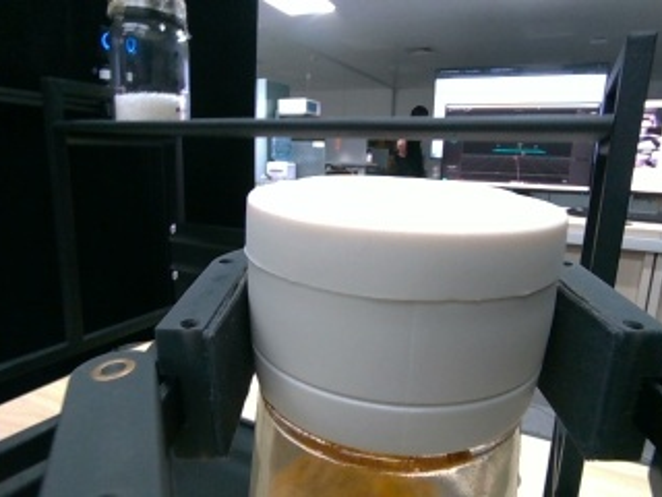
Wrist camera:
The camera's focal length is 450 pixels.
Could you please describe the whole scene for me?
A dark gripper is holding a container by its wide white top, and there is something amber-coloured in the clear lower part. Behind it is a black frame with a clear glass jar of white material resting on it. Further back is a room with a large lit screen and a bright ceiling light.
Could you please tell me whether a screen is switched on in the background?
Yes, one is lit up.
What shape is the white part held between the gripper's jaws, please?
Round, like a short cylinder.
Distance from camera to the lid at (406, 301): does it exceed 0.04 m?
yes
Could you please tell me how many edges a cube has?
A cube has twelve edges.
